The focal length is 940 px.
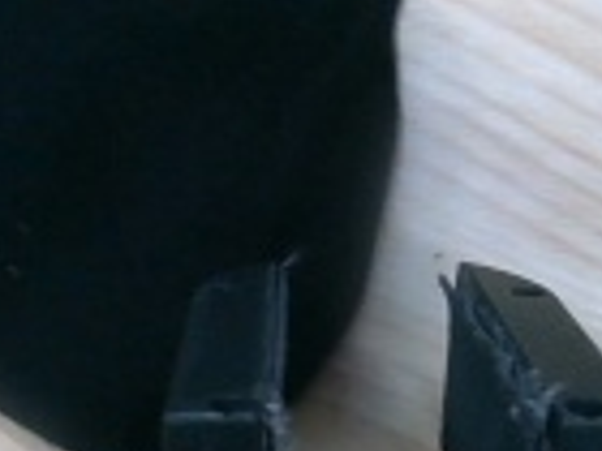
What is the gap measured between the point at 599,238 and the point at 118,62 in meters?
0.07

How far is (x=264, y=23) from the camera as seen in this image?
11.4cm

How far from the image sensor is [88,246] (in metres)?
0.10

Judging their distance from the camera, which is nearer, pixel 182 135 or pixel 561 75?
pixel 182 135

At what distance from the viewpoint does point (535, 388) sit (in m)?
0.08

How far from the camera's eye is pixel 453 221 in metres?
0.13

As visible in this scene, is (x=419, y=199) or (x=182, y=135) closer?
(x=182, y=135)

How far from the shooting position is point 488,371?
8.4 cm

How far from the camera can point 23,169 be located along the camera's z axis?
0.352ft

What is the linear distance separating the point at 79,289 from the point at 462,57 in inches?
2.72

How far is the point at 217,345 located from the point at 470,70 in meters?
0.07

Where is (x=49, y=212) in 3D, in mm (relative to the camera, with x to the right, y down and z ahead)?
(-28, -1, 105)

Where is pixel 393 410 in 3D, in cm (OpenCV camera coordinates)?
(1.2, 2.4, 12.1)

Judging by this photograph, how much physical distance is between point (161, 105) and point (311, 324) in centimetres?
3.1

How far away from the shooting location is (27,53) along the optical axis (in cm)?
11.6

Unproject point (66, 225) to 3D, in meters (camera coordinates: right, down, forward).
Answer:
(-0.026, 0.000, 0.104)

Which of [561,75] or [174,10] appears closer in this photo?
[174,10]

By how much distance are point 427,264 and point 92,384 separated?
2.04 inches

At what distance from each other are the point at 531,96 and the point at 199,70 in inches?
2.04

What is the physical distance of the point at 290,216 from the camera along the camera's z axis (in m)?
0.10

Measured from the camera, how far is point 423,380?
0.400ft
